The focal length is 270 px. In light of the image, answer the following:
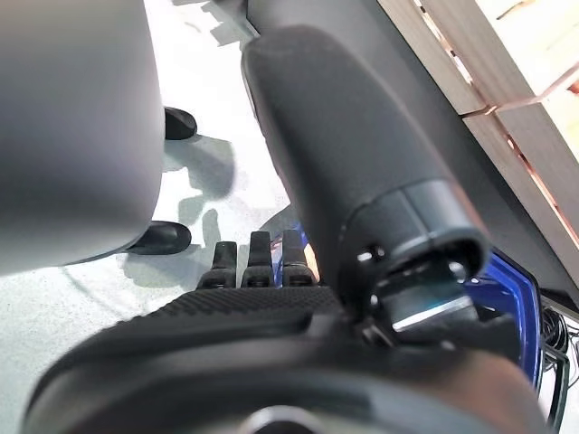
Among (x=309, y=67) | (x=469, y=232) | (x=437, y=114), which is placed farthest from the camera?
(x=437, y=114)

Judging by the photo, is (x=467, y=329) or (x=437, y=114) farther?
(x=437, y=114)

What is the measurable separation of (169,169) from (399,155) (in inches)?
23.61

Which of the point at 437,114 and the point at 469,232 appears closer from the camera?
the point at 469,232

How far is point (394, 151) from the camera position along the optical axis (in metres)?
0.058

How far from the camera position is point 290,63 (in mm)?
77

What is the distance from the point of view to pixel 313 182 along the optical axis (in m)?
0.064

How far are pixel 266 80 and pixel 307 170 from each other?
33mm

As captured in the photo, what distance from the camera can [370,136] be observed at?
0.060 meters

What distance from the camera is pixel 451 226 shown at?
51 millimetres

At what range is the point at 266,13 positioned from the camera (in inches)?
23.53

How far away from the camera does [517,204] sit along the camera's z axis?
1.353ft

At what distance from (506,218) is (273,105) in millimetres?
527

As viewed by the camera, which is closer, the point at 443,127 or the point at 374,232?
the point at 374,232

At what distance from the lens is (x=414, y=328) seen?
0.054 metres

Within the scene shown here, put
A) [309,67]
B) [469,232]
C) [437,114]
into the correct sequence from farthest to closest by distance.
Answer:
[437,114] → [309,67] → [469,232]

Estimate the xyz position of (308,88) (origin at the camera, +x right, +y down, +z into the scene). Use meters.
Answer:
(0.006, -0.032, 0.070)

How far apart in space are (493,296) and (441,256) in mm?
548

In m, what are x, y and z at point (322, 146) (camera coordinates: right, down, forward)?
(0.008, -0.015, 0.063)

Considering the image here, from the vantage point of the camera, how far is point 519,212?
1.373ft

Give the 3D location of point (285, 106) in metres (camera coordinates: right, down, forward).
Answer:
(0.000, -0.028, 0.073)

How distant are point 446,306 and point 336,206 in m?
0.029
